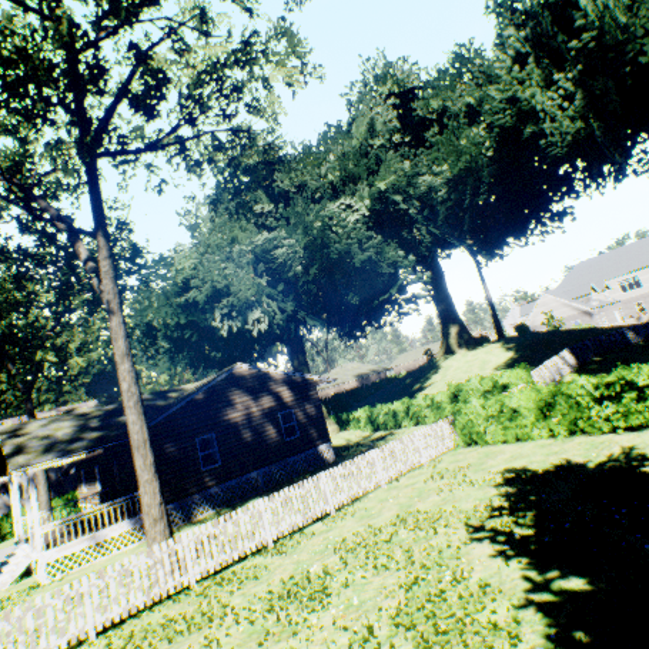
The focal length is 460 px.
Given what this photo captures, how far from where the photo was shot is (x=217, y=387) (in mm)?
24988

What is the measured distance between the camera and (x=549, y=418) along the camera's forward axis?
57.3ft

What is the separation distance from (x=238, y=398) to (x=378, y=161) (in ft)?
74.3

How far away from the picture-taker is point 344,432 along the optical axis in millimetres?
37836

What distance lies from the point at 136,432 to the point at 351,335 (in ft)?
77.6

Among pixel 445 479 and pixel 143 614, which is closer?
pixel 143 614

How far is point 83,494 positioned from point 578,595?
122 ft

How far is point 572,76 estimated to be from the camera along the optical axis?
21.3m

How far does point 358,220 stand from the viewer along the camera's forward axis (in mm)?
33946

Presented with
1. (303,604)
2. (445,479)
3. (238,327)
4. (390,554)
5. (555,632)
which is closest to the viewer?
(555,632)

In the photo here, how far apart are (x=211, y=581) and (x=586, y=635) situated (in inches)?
376

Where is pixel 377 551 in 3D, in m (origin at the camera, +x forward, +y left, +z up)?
(11.61, -1.24, -5.31)

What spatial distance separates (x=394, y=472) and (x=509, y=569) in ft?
31.1

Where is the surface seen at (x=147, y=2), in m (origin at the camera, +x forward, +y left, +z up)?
(12.55, 5.32, 9.68)

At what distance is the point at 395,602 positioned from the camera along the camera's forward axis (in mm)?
8978

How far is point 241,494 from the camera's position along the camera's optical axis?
80.0ft

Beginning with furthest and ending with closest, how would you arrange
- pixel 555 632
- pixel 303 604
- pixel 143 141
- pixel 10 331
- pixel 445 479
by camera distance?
pixel 10 331
pixel 143 141
pixel 445 479
pixel 303 604
pixel 555 632

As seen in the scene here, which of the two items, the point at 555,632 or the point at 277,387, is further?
the point at 277,387

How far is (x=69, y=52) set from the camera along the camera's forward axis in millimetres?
12318

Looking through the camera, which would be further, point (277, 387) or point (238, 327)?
point (238, 327)

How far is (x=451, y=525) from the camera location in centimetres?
1196

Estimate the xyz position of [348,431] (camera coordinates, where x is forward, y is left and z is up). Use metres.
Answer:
(38.09, -1.91, -8.37)

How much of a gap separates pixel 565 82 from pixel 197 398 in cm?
2423
